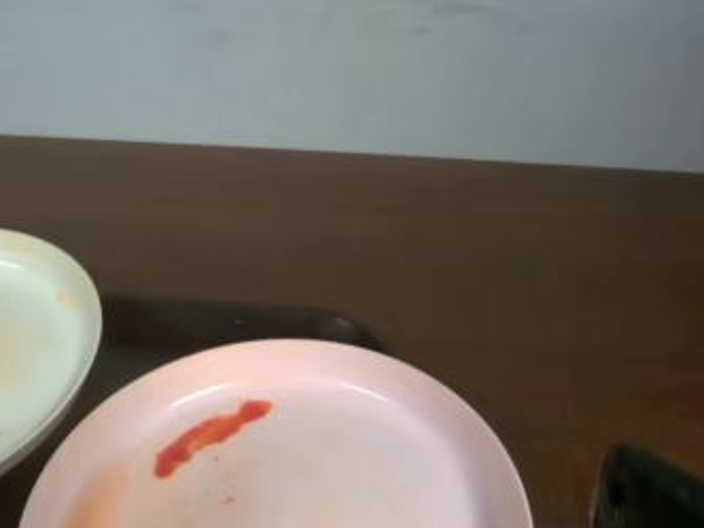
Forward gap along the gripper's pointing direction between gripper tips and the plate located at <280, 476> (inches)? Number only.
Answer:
6.0
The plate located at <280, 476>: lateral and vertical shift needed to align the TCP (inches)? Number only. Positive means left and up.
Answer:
-0.3, -6.0
